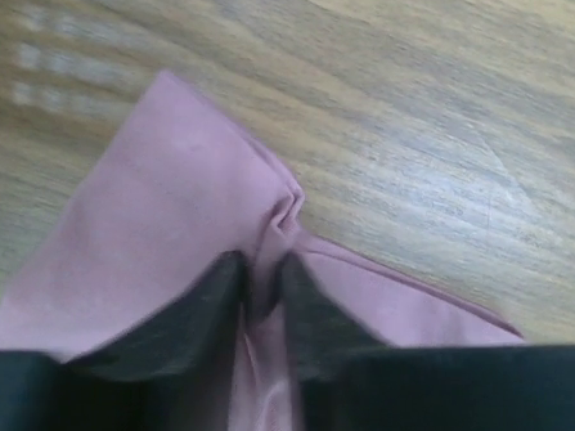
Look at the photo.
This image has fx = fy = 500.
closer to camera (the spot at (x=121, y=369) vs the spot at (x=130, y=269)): The spot at (x=121, y=369).
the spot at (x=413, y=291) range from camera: 15.4 centimeters.
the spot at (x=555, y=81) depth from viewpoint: 14.5 centimeters.
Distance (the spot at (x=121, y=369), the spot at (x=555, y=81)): 14.0 centimeters.
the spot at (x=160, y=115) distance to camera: 13.9 centimeters.
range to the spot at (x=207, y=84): 13.9 centimeters.
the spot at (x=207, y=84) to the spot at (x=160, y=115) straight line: 1.6 centimeters.
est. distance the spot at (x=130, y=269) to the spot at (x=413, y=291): 8.5 centimeters.
